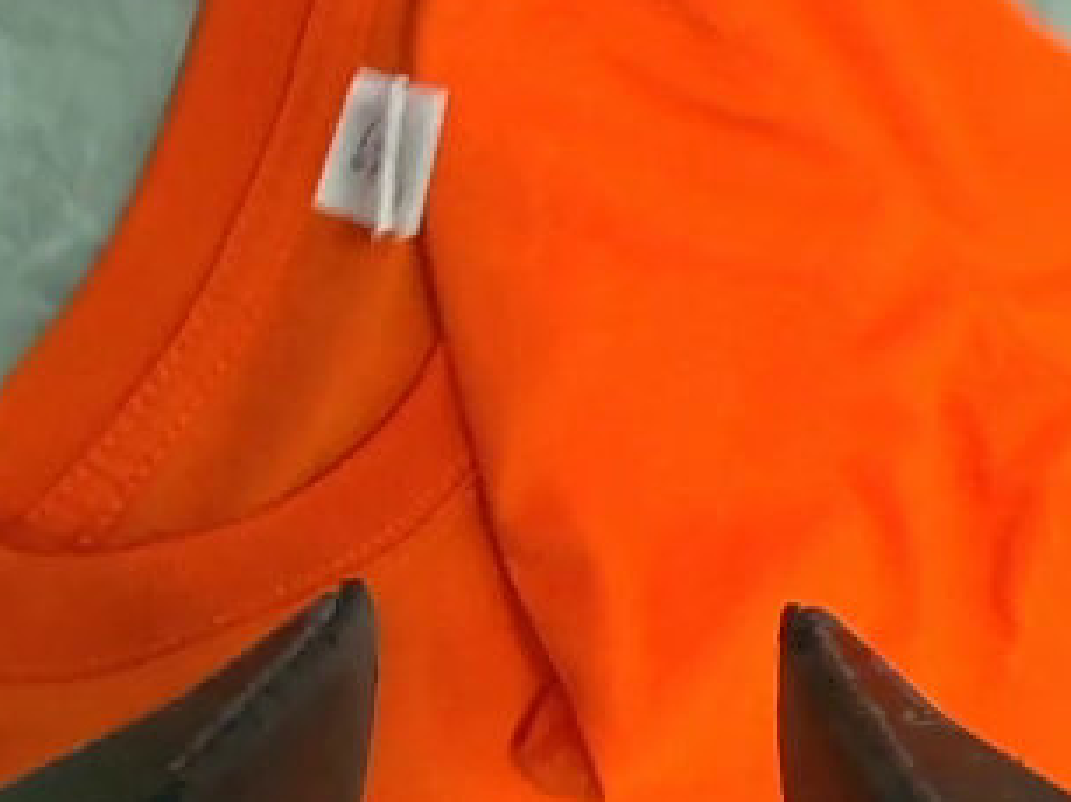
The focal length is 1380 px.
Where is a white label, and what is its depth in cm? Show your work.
Pixel: (379, 159)
Opposite edges: (364, 226), (401, 80)
Size in pixels = √((401 − 364)² + (226 − 80)²) = 151 px
Real size ≈ 2.7 cm
Distance = focal length × real size / size in pixels = 1380 × 2.7 / 151 = 24.7 cm
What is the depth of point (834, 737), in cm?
10.9
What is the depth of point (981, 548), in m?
0.35
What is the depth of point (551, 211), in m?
0.26
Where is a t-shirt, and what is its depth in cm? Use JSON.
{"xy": [810, 292], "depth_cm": 30.3}
